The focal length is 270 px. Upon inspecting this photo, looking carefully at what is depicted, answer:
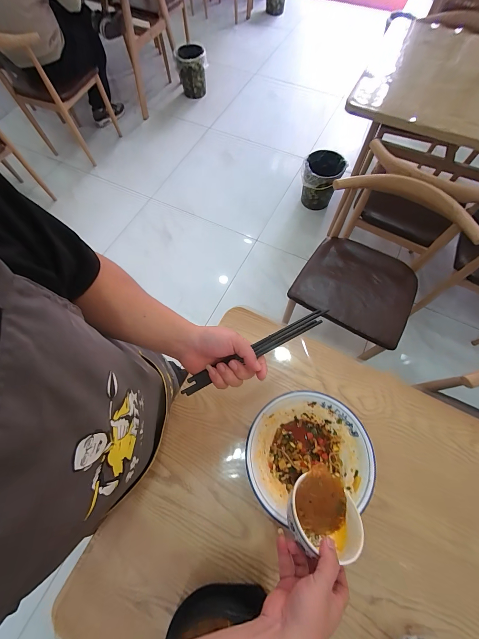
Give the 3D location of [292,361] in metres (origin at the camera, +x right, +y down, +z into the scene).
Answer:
(0.127, 0.100, 0.633)

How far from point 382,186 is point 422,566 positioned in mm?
1005

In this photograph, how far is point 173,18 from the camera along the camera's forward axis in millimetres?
1935

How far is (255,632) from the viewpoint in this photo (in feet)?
0.96

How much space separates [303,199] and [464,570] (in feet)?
5.61

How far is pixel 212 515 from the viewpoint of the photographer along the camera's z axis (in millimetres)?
518

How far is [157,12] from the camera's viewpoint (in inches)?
69.40

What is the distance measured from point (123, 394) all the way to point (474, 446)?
679 millimetres

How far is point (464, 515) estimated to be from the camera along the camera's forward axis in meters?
0.50

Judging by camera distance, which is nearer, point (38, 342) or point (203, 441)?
point (38, 342)

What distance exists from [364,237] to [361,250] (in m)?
0.39

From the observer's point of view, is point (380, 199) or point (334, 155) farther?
point (334, 155)

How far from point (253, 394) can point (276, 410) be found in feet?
0.30

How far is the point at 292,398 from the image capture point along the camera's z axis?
21.05 inches

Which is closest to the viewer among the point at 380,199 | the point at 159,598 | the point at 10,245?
the point at 10,245

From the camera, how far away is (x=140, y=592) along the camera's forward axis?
481 mm

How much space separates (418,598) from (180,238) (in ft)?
5.72

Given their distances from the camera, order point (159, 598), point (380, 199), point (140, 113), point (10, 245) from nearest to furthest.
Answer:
point (10, 245), point (159, 598), point (380, 199), point (140, 113)

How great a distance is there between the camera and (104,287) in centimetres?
36.6

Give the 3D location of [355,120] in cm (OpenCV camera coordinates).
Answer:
(87.4, -149.7, 201.0)

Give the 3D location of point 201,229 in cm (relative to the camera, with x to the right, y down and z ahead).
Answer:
(-24.4, -58.6, 173.5)

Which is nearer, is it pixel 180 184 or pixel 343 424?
pixel 343 424

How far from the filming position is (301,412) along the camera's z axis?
55.7cm
